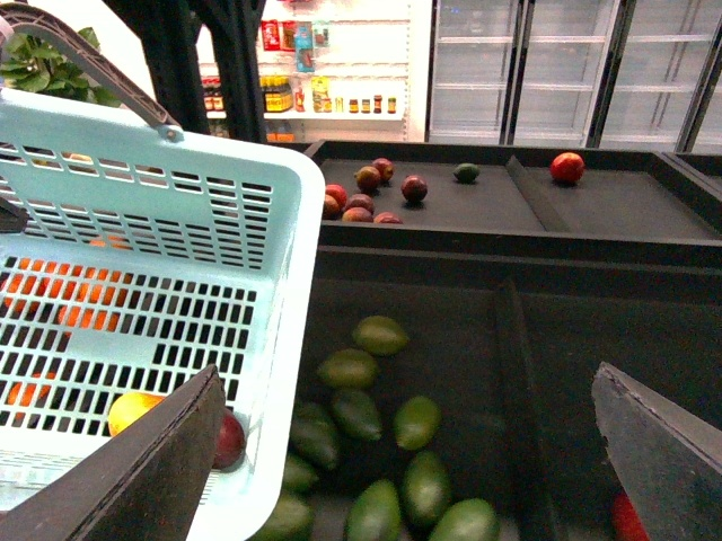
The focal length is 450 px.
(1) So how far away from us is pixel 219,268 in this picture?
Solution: 51.5 centimeters
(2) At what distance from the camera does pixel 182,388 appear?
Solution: 8.5 centimeters
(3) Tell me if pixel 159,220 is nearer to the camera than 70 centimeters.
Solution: yes
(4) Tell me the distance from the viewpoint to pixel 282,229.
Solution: 43.1 centimeters
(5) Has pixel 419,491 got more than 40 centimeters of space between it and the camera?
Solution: yes
